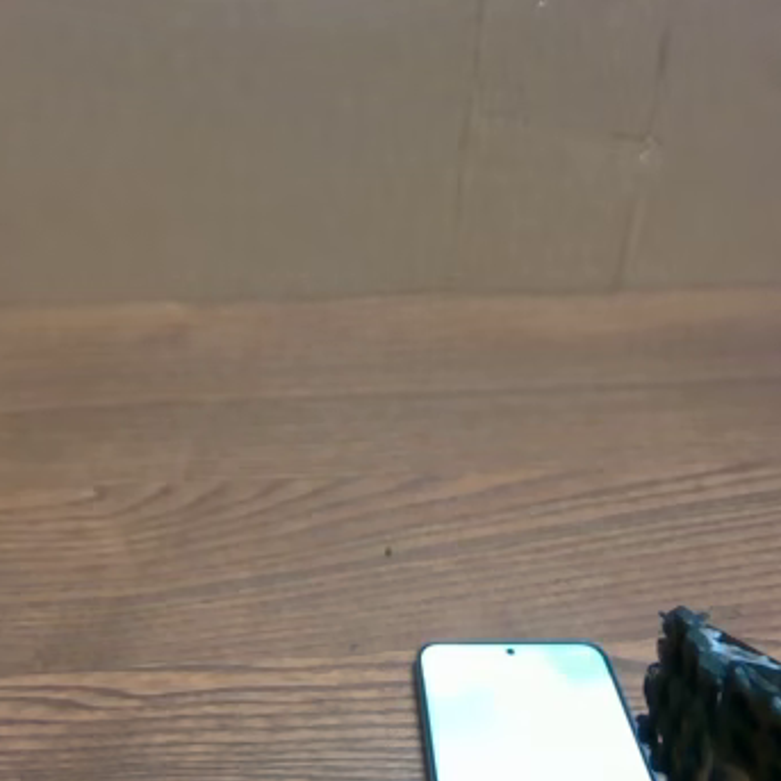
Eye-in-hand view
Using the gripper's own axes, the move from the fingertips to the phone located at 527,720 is 8.0 cm to the right, 15.8 cm down and 12.2 cm forward.
